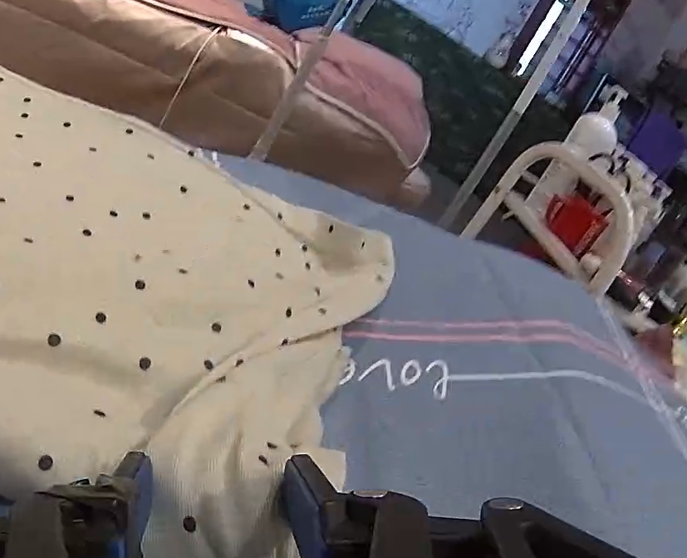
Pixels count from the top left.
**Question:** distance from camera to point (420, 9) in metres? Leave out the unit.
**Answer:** 3.577

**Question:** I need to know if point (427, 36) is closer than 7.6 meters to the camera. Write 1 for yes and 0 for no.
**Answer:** 1

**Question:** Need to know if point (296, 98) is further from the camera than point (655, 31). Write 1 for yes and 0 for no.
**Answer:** 0

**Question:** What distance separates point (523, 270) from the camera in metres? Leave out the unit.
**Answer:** 0.421

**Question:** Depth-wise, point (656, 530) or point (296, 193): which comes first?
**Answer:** point (656, 530)

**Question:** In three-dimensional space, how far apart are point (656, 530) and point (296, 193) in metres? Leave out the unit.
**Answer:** 0.321

